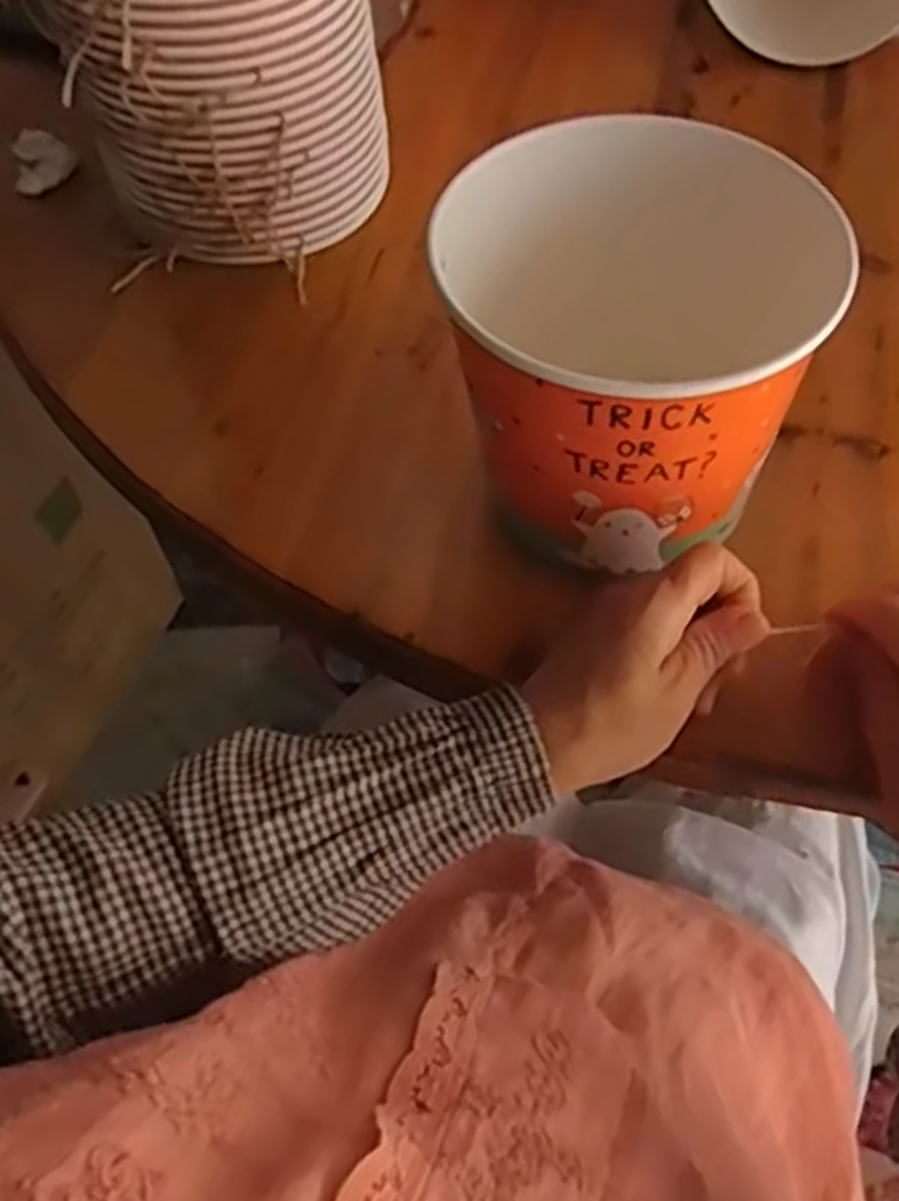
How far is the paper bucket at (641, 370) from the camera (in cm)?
42.7
